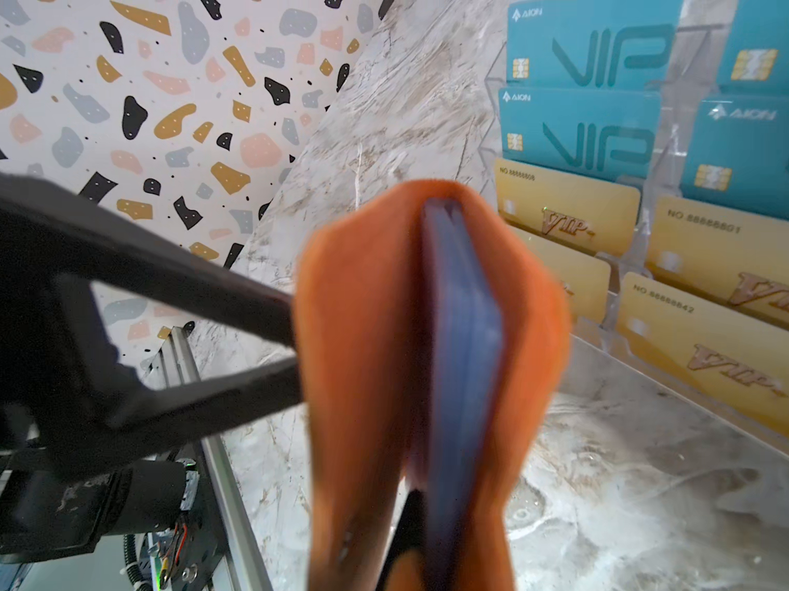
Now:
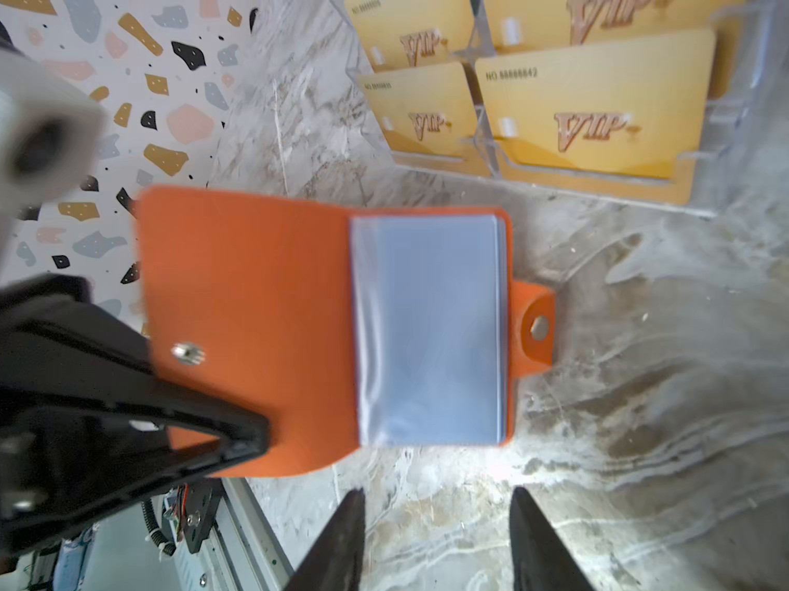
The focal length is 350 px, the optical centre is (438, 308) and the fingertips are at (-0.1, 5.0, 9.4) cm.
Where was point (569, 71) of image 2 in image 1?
[726, 326]
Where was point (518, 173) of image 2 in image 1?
[631, 360]
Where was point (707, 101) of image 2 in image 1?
out of view
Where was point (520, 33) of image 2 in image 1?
[678, 267]
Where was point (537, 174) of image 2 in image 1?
[653, 371]
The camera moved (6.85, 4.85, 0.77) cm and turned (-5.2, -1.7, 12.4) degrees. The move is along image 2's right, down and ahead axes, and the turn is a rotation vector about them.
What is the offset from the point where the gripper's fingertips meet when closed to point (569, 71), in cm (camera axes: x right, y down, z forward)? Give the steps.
Same point in image 1: (726, 326)
Lens distortion: small
Corrected for the turn = (726, 326) rotated by (5.2, 1.7, -12.4) degrees = (740, 229)
Disparity in x = 740 − 569 = 171 px
Pixels from centre = 740 − 438 = 302 px
Depth = (focal length × move right − pixels from centre × move ahead) / disparity = (350 × 6.85 − 302 × 0.77) / 171 = (2397.5 − 232.54) / 171 = 2164.96 / 171 = 12.7 cm
Right of the camera ≈ 4.8 cm
Down from the camera ≈ -8.1 cm
Offset = (right, down, depth) − fingertips = (4.8, -8.1, 12.7) − (-0.1, 5.0, 9.4) = (4.9, -13.1, 3.3) cm
Between the fingers? no
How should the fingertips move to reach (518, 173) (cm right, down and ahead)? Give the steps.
Same point in image 1: (631, 360)
Lens distortion: small
Corrected for the turn = (631, 360) rotated by (5.2, 1.7, -12.4) degrees = (647, 285)
Disparity in x = 647 − 518 = 129 px
Pixels from centre = 647 − 438 = 209 px
Depth = (focal length × move right − pixels from centre × move ahead) / disparity = (350 × 6.85 − 209 × 0.77) / 129 = (2397.5 − 160.93) / 129 = 2236.57 / 129 = 17.3 cm
Right of the camera ≈ 4.0 cm
Down from the camera ≈ -6.3 cm
Offset = (right, down, depth) − fingertips = (4.0, -6.3, 17.3) − (-0.1, 5.0, 9.4) = (4.1, -11.3, 7.9) cm
Between the fingers? no
